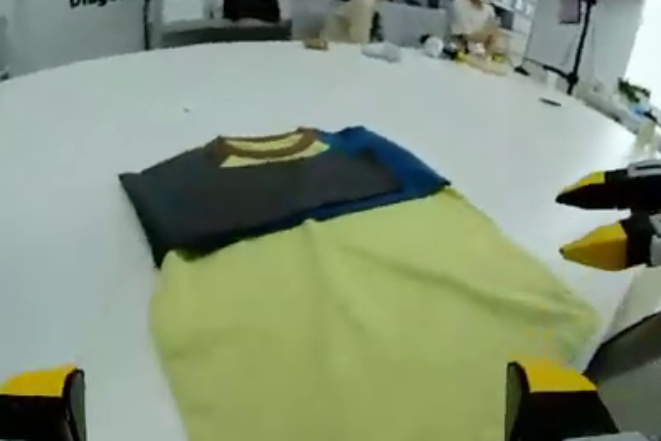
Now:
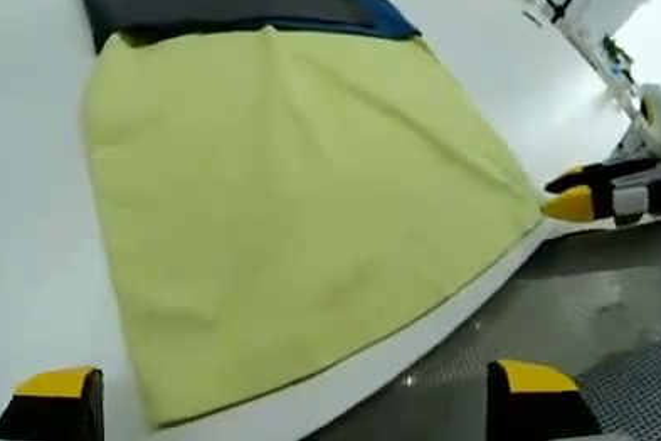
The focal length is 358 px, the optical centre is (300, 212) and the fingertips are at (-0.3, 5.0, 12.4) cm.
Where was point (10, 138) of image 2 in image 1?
[88, 352]
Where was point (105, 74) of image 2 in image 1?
[168, 293]
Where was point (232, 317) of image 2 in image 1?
out of view
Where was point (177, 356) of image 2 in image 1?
out of view
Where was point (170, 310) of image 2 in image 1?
out of view
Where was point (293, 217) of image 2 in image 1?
[351, 405]
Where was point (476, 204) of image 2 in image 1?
[523, 344]
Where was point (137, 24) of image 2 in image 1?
[189, 239]
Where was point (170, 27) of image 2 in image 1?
[220, 237]
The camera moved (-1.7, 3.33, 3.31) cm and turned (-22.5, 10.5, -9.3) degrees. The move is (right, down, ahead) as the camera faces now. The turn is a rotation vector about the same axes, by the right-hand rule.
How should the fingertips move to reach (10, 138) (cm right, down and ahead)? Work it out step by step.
Same point in image 1: (88, 352)
Lens distortion: too large to triangulate
Estimated depth ≈ 15.4 cm
Right of the camera ≈ -16.8 cm
Down from the camera ≈ -4.3 cm
From the fingertips = (right, down, depth) − fingertips = (-16.8, -4.3, 15.4) − (-0.3, 5.0, 12.4) = (-16.5, -9.3, 3.0) cm
Would closing now pinch that exact spot? no
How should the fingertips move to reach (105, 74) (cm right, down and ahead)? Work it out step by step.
Same point in image 1: (168, 293)
Lens distortion: too large to triangulate
Estimated depth ≈ 19.5 cm
Right of the camera ≈ -12.7 cm
Down from the camera ≈ -8.9 cm
From the fingertips = (right, down, depth) − fingertips = (-12.7, -8.9, 19.5) − (-0.3, 5.0, 12.4) = (-12.4, -13.9, 7.1) cm
Would closing now pinch that exact spot? no
